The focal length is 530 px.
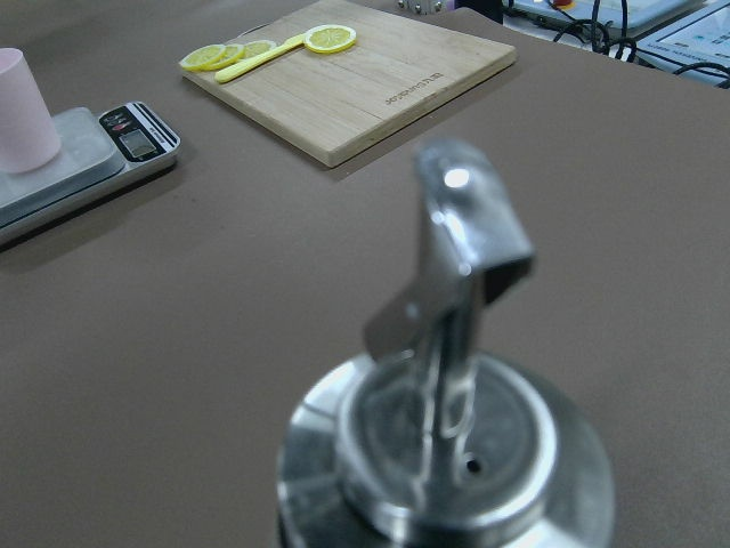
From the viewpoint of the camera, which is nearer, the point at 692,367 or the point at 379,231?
the point at 692,367

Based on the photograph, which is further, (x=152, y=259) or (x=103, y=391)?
(x=152, y=259)

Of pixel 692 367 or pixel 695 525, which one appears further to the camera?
pixel 692 367

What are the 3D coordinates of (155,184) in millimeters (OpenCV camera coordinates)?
(-194, -81, 485)

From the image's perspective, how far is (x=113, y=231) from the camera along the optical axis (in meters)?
0.44

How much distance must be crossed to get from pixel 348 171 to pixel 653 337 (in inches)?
10.41

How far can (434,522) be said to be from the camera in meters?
0.13

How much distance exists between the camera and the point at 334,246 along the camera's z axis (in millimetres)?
384

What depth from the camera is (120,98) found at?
639 mm

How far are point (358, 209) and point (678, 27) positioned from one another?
581mm

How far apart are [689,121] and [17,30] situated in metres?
1.07

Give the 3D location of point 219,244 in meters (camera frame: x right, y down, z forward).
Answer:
(-0.113, -0.021, 0.405)

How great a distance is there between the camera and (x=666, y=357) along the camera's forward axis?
0.28m

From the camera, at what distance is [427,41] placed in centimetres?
57.0

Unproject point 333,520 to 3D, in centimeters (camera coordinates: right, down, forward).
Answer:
(-0.9, 6.7, 14.3)

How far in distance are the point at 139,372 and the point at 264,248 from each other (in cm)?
12.3

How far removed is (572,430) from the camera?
7.11 inches

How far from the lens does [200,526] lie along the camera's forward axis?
25.3cm

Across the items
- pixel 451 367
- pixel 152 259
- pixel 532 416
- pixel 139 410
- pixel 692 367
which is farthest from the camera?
pixel 152 259

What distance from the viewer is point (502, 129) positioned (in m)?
0.46

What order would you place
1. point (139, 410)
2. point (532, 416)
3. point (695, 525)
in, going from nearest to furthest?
point (532, 416) → point (695, 525) → point (139, 410)

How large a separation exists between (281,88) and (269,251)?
0.778ft

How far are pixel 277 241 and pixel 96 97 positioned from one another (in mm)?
420
